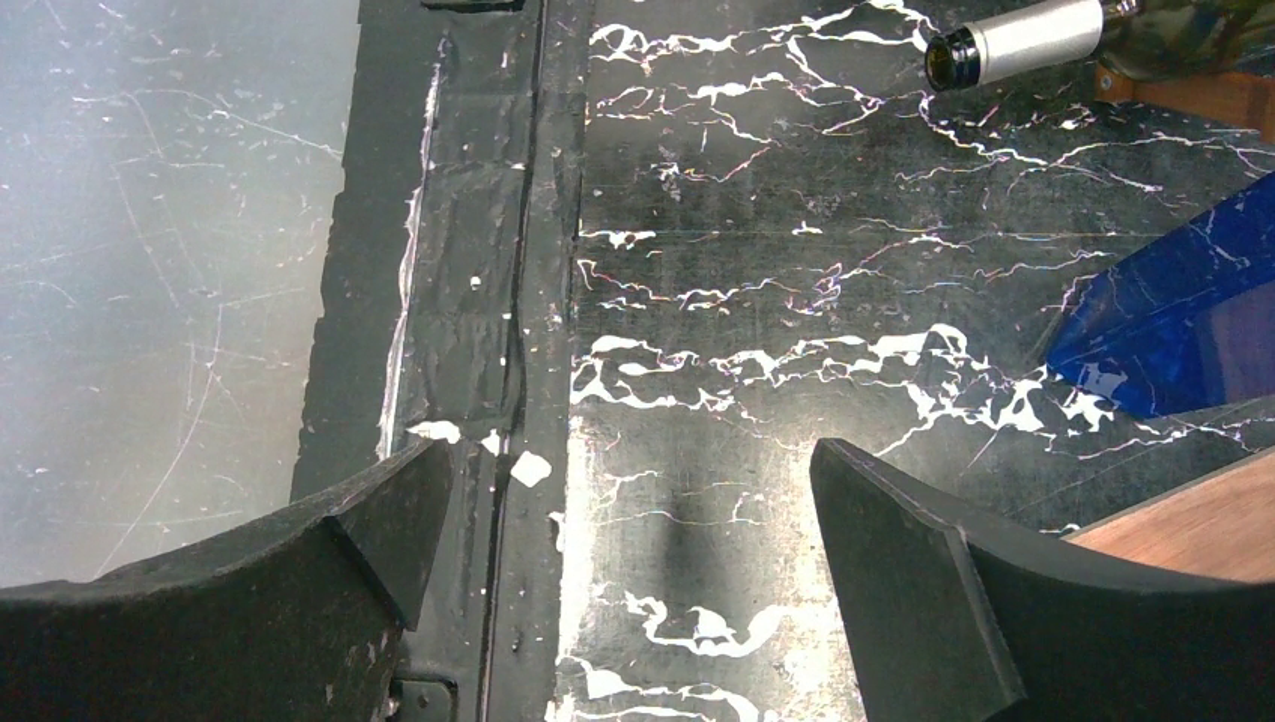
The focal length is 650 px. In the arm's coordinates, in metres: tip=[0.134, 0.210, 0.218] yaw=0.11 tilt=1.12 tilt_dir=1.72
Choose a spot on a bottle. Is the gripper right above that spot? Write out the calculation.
Bottle: pixel (1156, 38)
Where the gripper would land: (659, 497)
Gap right in the picture: about 0.228 m
Gap up in the picture: about 0.192 m
Picture right, in the arm's axes = (cos(yaw), sin(yaw)) = (cos(0.11), sin(0.11)) = (0.994, 0.110)
Picture up, in the arm's axes = (-sin(yaw), cos(yaw)) = (-0.110, 0.994)
Move = gap right * picture right + gap up * picture up = 0.228 * (0.994, 0.110) + 0.192 * (-0.110, 0.994) = (0.206, 0.216) m
Target = tip + move = (0.134, 0.210) + (0.206, 0.216) = (0.340, 0.426) m
Distance to move = sqrt(0.206^2 + 0.216^2) = 0.298 m
Lined up (within 0.02 m)? 0.298 >= 0.02, so no
